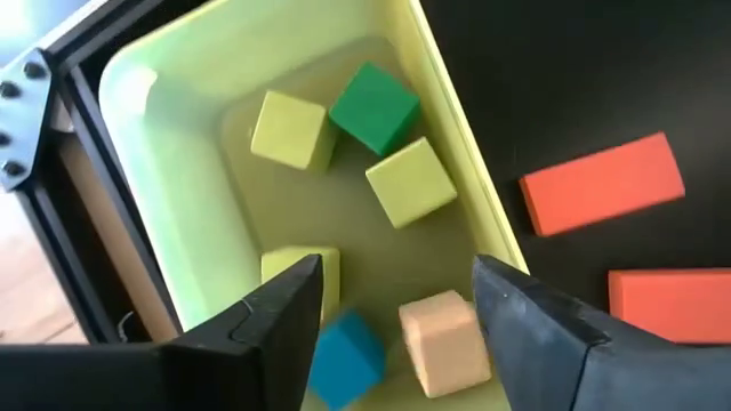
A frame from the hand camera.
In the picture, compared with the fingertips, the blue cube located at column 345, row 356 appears lower.
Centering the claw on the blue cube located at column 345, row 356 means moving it 0.8in left and 2.3in down.
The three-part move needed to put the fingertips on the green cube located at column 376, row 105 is 0.3in left, 1.7in up and 2.5in forward.
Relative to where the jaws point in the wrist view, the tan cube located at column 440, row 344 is 1.8in down.
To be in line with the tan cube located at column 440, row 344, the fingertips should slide 0.7in right.
